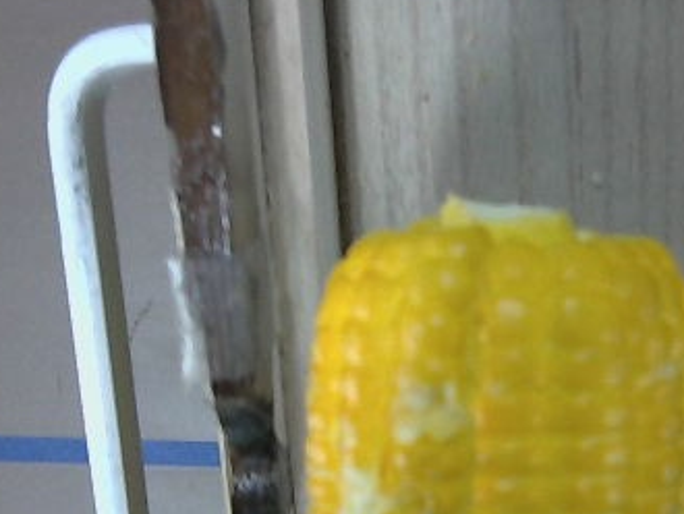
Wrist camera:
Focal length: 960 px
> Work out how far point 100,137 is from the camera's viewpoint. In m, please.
0.207 m
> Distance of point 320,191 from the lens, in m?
0.201 m
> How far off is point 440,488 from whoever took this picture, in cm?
10.5 cm
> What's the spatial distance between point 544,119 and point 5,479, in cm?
26.0 cm
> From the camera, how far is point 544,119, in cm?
22.1 cm
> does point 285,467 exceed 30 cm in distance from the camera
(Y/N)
N
